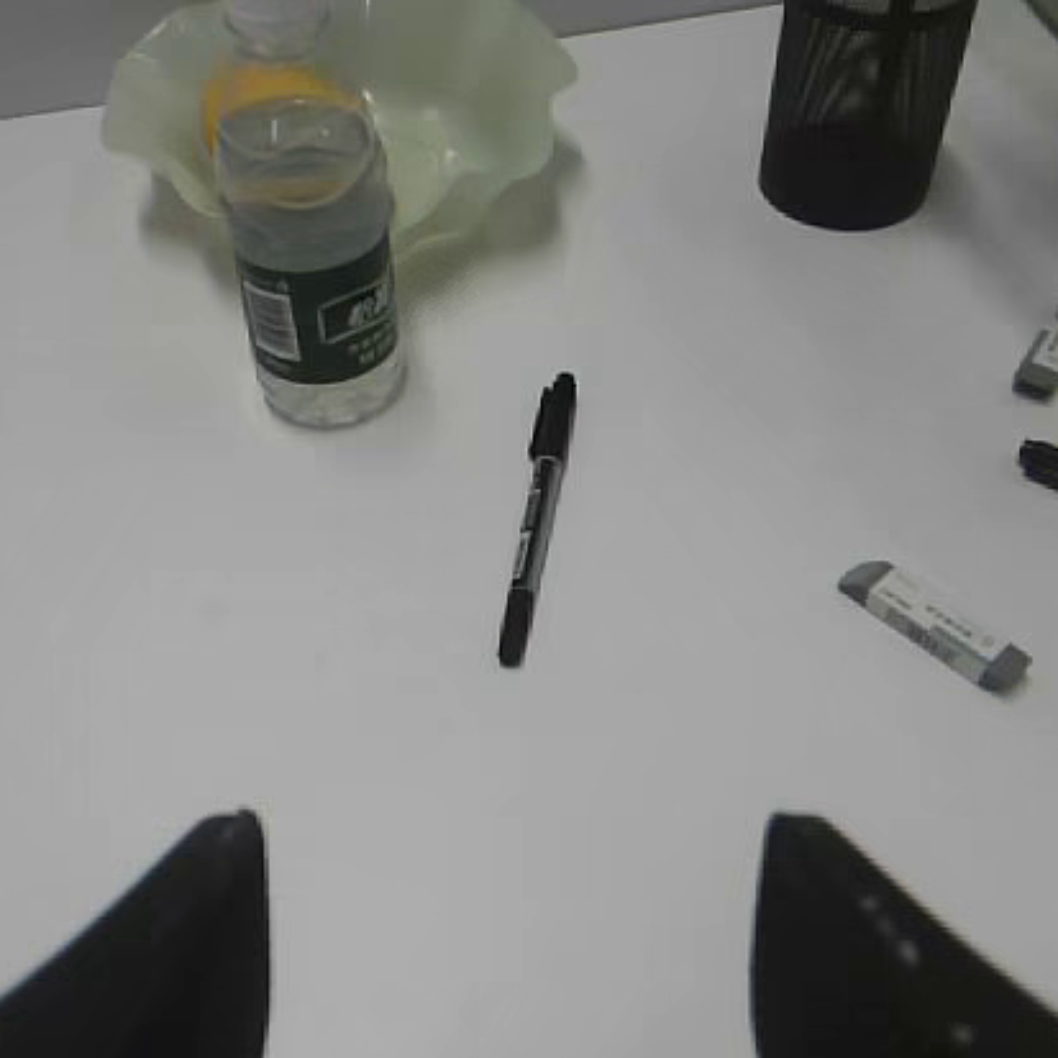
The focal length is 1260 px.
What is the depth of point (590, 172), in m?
0.61
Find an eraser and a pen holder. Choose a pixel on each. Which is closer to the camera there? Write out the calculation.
Eraser: pixel (903, 600), depth ~ 42.3 cm
Pen holder: pixel (869, 67), depth ~ 51.7 cm
Depths: 42.3 < 51.7
Answer: eraser
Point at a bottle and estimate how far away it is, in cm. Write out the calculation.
Location: (293, 144)
Edges: (229, 224), (387, 190)
Apparent span = sqrt((387 - 229)**2 + (224 - 190)**2) = 162 px
Actual span ~ 5.7 cm
Distance from the camera = focal length * actual span / apparent span = 1260 * 5.7 / 162 = 44.3 cm
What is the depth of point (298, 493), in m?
0.48
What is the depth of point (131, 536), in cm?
46.8
